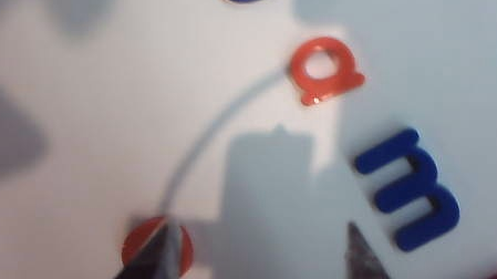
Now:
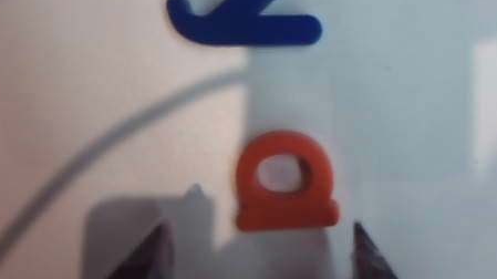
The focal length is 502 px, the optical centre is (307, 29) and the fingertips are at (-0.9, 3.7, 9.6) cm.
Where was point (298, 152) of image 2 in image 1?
[325, 48]
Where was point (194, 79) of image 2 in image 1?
[247, 26]
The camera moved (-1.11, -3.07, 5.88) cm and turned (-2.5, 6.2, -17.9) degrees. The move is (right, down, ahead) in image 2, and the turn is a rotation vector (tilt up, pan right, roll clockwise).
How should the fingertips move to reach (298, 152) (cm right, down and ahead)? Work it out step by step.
In image 1: (325, 48)
Lens distortion: small
Corrected for the turn = (325, 48) rotated by (2.5, -6.2, 17.9) degrees = (268, 23)
Disparity in y = 23 - 152 = -129 px
Pixels from centre = 23 - 29 = -6 px
Depth = (focal length * move down - pixels from centre * move ahead) / disparity = (502 * (-3.07) - (-6) * 5.88) / (-129) = (-1541.14 - (-35.28)) / (-129) = -1505.86 / (-129) = 11.7 cm
Right of the camera = (x - centre x) * depth / focal length = (298 - 307) * 11.7 / 502 = -0.2 cm
Down from the camera = (y - centre y) * depth / focal length = (152 - 29) * 11.7 / 502 = 2.9 cm
From the fingertips = (right, down, depth) - fingertips = (-0.2, 2.9, 11.7) - (-0.9, 3.7, 9.6) = (0.7, -0.8, 2.1) cm
Would the fingertips close on that exact spot? no
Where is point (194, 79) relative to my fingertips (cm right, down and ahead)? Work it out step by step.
In image 1: (247, 26)
Lens distortion: small
Corrected for the turn = (247, 26) rotated by (2.5, -6.2, 17.9) degrees = (199, -23)
Disparity in y = -23 - 79 = -102 px
Pixels from centre = -23 - 29 = -52 px
Depth = (focal length * move down - pixels from centre * move ahead) / disparity = (502 * (-3.07) - (-52) * 5.88) / (-102) = (-1541.14 - (-305.76)) / (-102) = -1235.38 / (-102) = 12.1 cm
Right of the camera = (x - centre x) * depth / focal length = (194 - 307) * 12.1 / 502 = -2.7 cm
Down from the camera = (y - centre y) * depth / focal length = (79 - 29) * 12.1 / 502 = 1.2 cm
From the fingertips = (right, down, depth) - fingertips = (-2.7, 1.2, 12.1) - (-0.9, 3.7, 9.6) = (-1.8, -2.5, 2.5) cm
Would the fingertips close on that exact spot? no
